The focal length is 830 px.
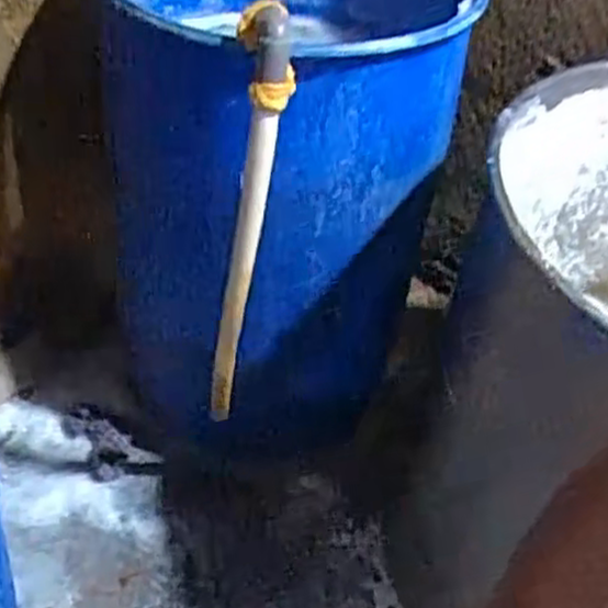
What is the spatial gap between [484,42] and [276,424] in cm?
87.4

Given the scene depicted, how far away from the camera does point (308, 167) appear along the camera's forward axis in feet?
3.982

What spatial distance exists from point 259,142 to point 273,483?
801 millimetres

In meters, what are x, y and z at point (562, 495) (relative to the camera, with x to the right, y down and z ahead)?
(0.159, 0.121, 0.516)

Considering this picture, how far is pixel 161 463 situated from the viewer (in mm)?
1683

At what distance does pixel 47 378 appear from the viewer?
5.532 feet

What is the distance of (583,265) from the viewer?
1643 mm

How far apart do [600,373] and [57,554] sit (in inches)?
42.28

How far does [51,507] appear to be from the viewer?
1553mm

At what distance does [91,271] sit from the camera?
5.384 ft

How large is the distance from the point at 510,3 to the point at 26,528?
1.406 metres

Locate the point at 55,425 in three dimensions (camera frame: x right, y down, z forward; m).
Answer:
(-0.514, 0.254, 1.674)

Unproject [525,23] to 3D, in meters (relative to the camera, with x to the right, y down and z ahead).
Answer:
(0.433, -0.544, 1.764)

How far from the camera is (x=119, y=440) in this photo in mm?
1674

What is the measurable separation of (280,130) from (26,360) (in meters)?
0.821

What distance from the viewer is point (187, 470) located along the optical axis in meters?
1.695

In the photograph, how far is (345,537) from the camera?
1.622 meters
